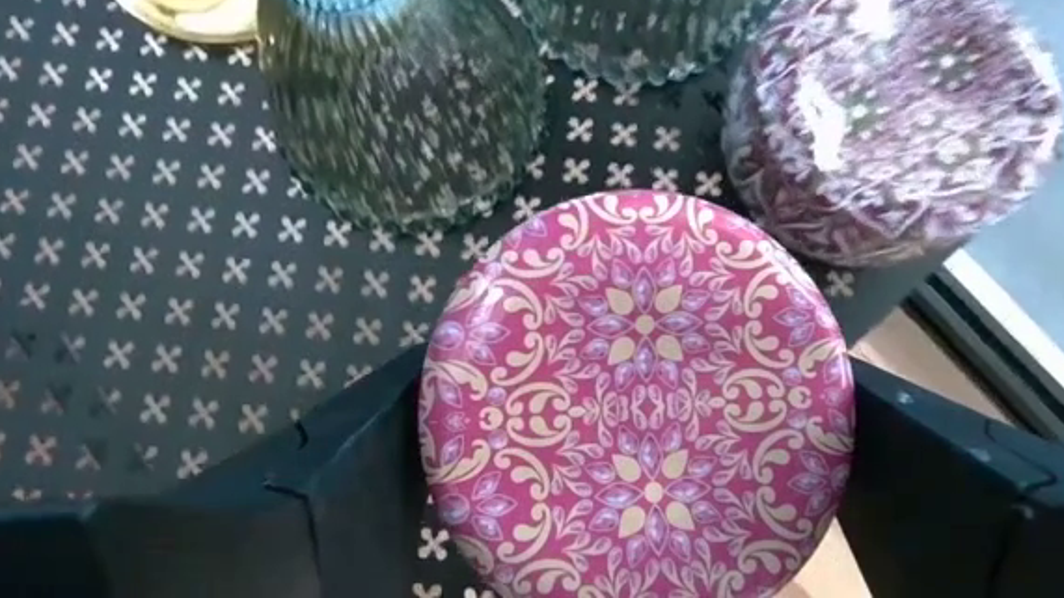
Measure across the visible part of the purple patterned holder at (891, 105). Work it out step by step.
Actual size ≈ 5.8 cm
Edge pixels: (775, 8), (989, 223)
Size in the image = sqrt((989 - 775)^2 + (223 - 8)^2) = 303 px
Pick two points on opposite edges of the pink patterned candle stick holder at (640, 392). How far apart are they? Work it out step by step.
Actual size ≈ 6.0 cm
Edge pixels: (420, 394), (852, 394)
Size in the image = 852 - 420 = 432 px
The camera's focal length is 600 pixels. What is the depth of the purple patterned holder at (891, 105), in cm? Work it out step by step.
Depth = focal length * actual size / size in the image = 600 * 5.8 / 303 = 11.5 cm
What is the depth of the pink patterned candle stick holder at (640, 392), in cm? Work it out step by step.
Depth = focal length * actual size / size in the image = 600 * 6.0 / 432 = 8.3 cm
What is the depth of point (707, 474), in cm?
8.0
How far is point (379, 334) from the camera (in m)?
0.141
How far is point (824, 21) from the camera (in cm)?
11.9
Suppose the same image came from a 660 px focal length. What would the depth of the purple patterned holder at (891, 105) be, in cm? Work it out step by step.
Depth = focal length * actual size / size in the image = 660 * 5.8 / 303 = 12.6 cm
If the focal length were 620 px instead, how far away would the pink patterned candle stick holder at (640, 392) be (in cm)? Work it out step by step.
Depth = focal length * actual size / size in the image = 620 * 6.0 / 432 = 8.6 cm
